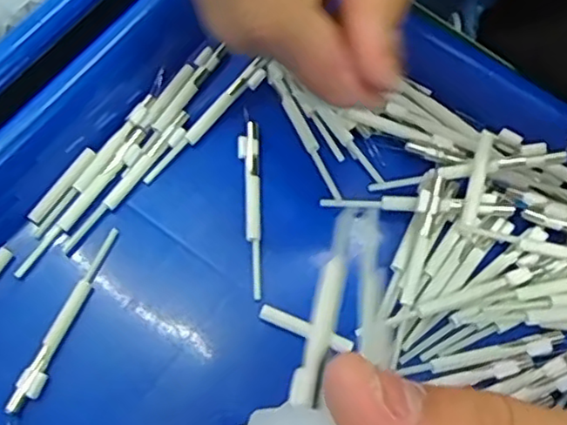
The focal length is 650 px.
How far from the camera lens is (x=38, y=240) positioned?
23.5 centimetres

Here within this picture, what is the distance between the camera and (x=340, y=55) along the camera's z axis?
0.173 meters

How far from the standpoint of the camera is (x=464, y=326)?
22.8 cm

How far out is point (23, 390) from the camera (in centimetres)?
21.2

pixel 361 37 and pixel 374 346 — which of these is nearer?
pixel 361 37

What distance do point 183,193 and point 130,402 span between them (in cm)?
7.8

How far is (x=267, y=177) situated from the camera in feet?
0.804

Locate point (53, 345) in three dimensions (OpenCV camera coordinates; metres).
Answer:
(-0.078, 0.045, 0.219)

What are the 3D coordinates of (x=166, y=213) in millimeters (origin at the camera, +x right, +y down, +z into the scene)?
(-44, 0, 243)

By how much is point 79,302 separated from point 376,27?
13.6 cm

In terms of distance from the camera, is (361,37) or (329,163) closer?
(361,37)

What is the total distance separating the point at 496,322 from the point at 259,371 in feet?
0.279

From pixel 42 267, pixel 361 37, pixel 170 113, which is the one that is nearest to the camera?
pixel 361 37

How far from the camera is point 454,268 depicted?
233mm

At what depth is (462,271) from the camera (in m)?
0.233

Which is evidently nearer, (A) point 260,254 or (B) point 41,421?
(B) point 41,421

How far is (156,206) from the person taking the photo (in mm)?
244

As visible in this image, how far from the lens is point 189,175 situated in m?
0.249

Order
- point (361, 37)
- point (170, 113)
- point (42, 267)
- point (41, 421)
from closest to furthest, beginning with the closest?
point (361, 37) → point (41, 421) → point (42, 267) → point (170, 113)

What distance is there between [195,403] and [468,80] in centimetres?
15.7

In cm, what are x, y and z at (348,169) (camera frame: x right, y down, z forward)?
(2.5, -1.7, 25.0)

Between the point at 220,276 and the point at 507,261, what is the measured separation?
0.343ft

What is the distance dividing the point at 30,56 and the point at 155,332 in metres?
0.110
